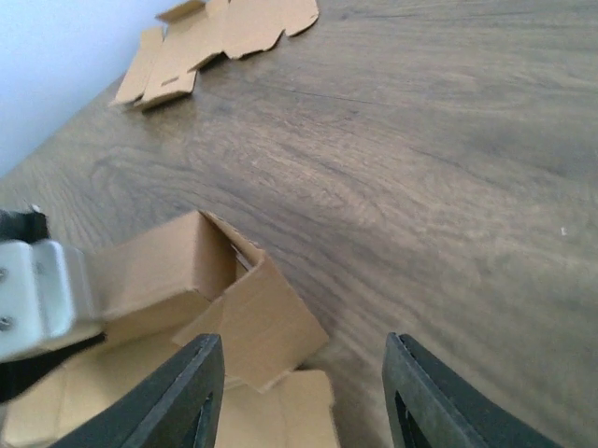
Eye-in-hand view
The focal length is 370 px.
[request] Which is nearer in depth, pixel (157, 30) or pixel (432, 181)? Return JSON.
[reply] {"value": "pixel (432, 181)"}
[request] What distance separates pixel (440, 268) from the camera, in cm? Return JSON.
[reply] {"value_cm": 21.7}
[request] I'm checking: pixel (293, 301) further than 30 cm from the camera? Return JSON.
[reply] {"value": false}
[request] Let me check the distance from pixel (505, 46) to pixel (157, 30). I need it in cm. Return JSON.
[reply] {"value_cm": 60.5}
